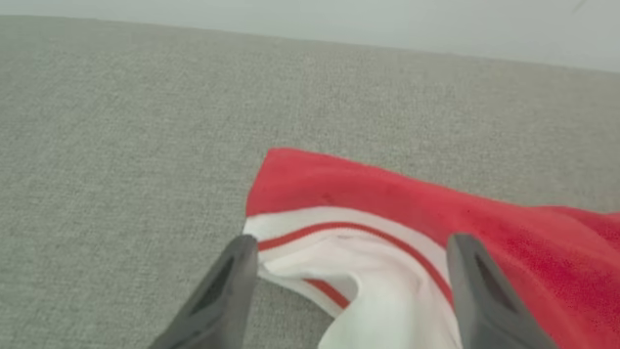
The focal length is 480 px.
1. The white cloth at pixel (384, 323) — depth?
0.119 m.
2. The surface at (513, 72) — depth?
0.333 m.
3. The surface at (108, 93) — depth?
0.287 m.
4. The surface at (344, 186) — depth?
0.148 m.
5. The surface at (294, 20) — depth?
0.527 m.
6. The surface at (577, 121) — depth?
0.280 m.
